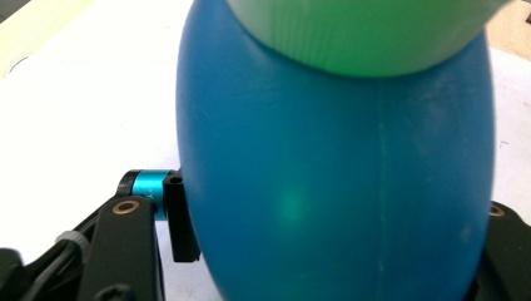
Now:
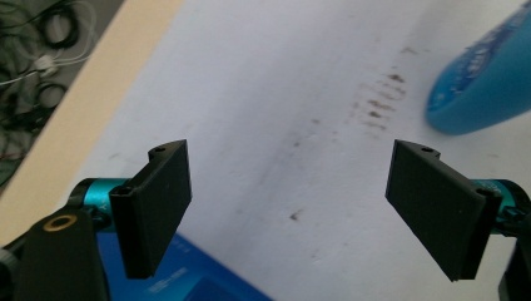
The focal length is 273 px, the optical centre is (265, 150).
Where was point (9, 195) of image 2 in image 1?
out of view
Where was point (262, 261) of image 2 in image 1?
out of view
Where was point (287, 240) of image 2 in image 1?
out of view
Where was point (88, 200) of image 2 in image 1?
on the gripper
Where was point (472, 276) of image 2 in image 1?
on the gripper
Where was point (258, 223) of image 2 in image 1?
out of view
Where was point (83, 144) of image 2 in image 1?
out of view
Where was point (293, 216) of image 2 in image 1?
out of view
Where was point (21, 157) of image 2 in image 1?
out of view
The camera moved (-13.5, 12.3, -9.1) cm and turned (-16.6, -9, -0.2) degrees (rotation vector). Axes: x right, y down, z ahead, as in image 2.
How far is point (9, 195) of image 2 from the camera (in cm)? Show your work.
Match in image 1: out of view, so can't triangulate
Depth by eye: about 35.5 cm
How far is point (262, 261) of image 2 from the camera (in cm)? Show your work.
Match in image 1: out of view, so can't triangulate
Depth by eye: about 27.9 cm
